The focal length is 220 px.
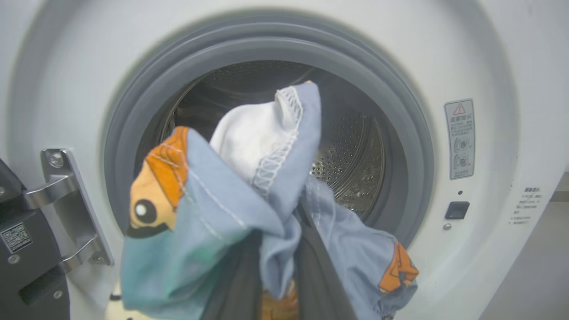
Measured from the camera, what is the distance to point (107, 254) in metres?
0.202

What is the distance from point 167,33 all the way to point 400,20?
0.157 metres

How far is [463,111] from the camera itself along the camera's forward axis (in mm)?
179

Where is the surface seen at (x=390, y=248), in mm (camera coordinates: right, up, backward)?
(50, -44, -104)

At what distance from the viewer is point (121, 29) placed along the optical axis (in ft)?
0.442

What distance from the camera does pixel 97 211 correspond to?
18.5 cm

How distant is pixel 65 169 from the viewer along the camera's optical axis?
0.166m

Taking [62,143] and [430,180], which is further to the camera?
[430,180]

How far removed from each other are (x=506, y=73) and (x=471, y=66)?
25mm

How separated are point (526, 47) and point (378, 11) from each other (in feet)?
0.379

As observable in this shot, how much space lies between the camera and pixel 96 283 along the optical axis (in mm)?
216

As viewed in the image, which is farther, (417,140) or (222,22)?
(417,140)

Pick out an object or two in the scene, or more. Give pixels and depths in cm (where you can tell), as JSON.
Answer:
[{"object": "metal hinge", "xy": [66, 209], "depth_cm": 17.8}, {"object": "clothes", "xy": [213, 200]}, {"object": "grey rubber ring", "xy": [399, 133]}, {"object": "washing machine door", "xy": [17, 248]}, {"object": "warning label", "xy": [460, 138], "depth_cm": 18.9}, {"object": "perforated steel drum", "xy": [351, 165]}]

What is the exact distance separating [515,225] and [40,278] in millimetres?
439

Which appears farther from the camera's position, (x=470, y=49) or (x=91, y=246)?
(x=91, y=246)

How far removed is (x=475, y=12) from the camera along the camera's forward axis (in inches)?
5.64

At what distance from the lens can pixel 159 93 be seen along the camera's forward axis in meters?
0.156

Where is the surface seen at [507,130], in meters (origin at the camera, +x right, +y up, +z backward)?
(0.190, 0.023, -0.179)
